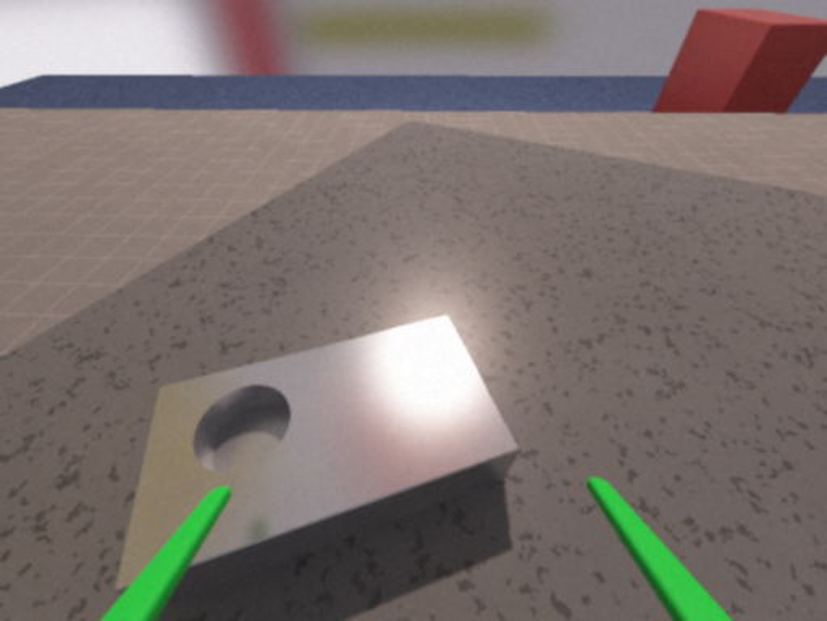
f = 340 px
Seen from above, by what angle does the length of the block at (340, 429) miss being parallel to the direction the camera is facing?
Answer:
72°
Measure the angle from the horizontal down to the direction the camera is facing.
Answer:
46°
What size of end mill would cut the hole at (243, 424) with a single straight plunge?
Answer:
3 centimeters
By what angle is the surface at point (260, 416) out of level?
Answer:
1°
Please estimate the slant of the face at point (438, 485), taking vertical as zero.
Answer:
1°
